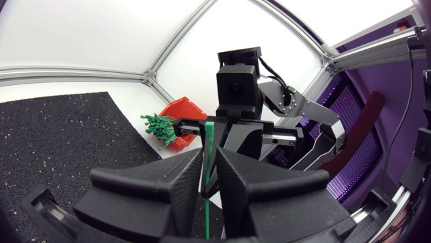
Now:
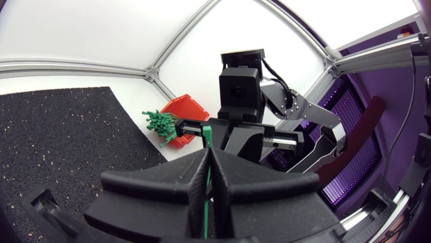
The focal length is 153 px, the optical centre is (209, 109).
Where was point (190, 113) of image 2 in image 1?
[189, 115]
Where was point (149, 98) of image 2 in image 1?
[148, 102]
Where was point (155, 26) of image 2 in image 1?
[152, 30]
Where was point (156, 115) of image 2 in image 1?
[155, 118]
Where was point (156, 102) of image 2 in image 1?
[154, 106]
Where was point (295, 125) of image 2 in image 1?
[295, 123]
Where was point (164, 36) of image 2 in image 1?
[161, 39]
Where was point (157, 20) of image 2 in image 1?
[153, 24]
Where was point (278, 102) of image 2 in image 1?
[276, 100]
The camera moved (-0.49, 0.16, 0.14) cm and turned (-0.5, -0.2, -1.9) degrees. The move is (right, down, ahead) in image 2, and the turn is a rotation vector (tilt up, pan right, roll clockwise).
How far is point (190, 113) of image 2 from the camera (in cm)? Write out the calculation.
Same point in image 1: (189, 115)
Lens distortion: small
Without the rotation = (189, 115) rotated by (0.5, 0.2, 1.9) degrees = (189, 113)
Parallax in x = 189 - 190 = -1 px, too small to triangulate
Depth ≈ 68.2 cm
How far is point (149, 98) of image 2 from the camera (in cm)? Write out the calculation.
Same point in image 1: (148, 102)
Lens distortion: small
Without the rotation = (148, 102) rotated by (0.5, 0.2, 1.9) degrees = (149, 99)
Parallax in y = 99 - 98 = 1 px, too small to triangulate
Depth ≈ 67.2 cm
